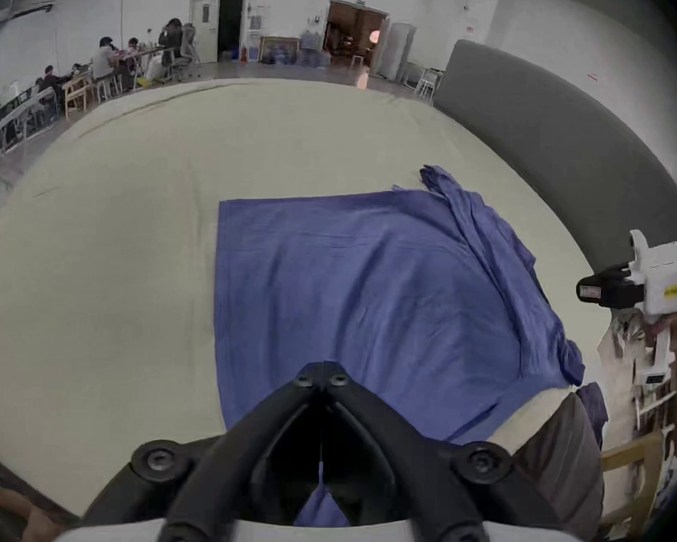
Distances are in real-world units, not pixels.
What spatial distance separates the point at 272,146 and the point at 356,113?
0.414 m

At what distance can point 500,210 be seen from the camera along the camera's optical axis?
1.592 ft

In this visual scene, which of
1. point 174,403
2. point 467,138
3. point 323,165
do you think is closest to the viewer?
point 174,403

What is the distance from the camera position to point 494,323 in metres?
0.276

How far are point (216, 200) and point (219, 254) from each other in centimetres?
10.4

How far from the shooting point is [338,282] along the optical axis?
0.848ft

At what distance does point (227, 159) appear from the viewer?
360 millimetres

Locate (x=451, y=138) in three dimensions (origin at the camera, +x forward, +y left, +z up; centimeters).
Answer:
(74.4, -44.6, 50.0)

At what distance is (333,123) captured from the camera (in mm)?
549

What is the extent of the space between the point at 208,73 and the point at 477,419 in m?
5.457

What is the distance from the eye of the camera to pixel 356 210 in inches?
13.26

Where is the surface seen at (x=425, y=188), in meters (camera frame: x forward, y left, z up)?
(0.437, -0.180, 0.164)

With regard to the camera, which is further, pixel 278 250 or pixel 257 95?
pixel 257 95

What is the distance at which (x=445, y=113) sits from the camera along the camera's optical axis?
1071mm

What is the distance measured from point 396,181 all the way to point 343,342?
334 millimetres

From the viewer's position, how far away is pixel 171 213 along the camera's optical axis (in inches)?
10.44

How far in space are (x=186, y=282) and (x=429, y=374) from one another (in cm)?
28.1

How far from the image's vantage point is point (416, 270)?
11.69 inches

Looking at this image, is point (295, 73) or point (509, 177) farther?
point (295, 73)

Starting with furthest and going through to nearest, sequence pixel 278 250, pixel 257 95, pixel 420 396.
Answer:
1. pixel 257 95
2. pixel 278 250
3. pixel 420 396

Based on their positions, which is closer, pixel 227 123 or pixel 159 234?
pixel 159 234

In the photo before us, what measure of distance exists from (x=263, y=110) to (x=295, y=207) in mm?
455

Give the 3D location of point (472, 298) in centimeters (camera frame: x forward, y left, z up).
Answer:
(29.2, -18.7, -3.9)
